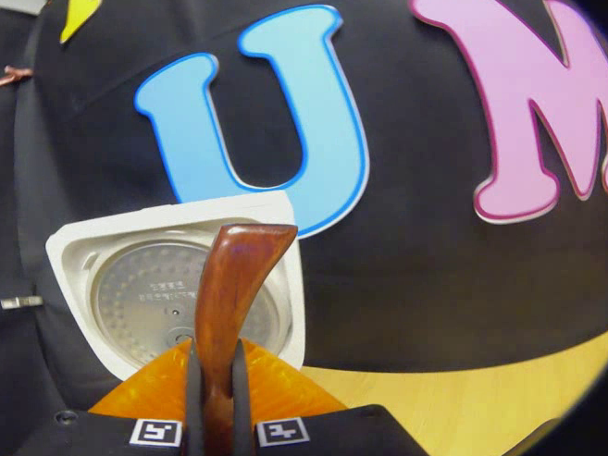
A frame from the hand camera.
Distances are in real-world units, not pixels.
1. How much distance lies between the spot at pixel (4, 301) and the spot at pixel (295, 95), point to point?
735 millimetres.
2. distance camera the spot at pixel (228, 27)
279 millimetres.
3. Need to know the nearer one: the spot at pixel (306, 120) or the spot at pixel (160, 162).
The spot at pixel (306, 120).
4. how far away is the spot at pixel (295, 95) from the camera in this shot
291 millimetres.
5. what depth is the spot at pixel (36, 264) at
464 millimetres.
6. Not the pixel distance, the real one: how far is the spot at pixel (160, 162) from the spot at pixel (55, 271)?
232 millimetres.
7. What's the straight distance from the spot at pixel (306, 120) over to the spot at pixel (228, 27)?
172 millimetres.
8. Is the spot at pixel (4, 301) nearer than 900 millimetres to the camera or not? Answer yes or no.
Yes.
